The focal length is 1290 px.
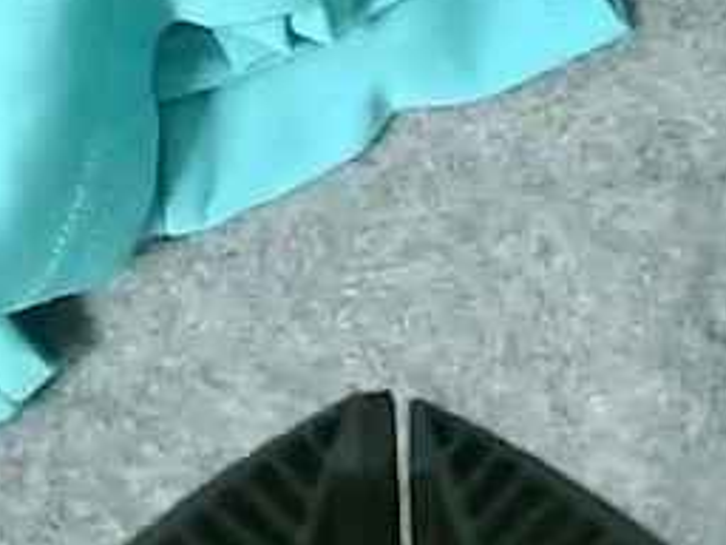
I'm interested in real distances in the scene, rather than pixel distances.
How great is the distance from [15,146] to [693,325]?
0.110 m

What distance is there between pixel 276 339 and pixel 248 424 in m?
0.016

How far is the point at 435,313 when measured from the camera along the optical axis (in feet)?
0.722

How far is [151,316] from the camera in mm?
233

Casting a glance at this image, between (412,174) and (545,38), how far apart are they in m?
0.032

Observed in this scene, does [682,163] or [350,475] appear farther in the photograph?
[682,163]

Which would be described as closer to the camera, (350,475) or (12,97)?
(350,475)

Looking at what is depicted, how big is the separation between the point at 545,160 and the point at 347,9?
0.134 ft

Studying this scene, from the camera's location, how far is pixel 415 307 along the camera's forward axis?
0.725ft

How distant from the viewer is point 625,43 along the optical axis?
0.204 metres

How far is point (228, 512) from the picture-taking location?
0.115 m

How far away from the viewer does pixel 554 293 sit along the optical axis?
8.43 inches

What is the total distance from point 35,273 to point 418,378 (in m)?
0.065

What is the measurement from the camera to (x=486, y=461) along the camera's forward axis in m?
0.123

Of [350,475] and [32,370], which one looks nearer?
[350,475]

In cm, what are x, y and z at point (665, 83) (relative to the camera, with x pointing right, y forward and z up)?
(4.9, 20.4, 3.0)

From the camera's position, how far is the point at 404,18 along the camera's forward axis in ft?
0.690

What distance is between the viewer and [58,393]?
24.1 centimetres

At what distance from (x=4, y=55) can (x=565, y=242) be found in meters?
0.092

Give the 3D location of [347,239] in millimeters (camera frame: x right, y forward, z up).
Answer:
(-3, 222, 6)

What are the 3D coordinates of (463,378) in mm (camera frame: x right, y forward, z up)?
(17, 221, -18)
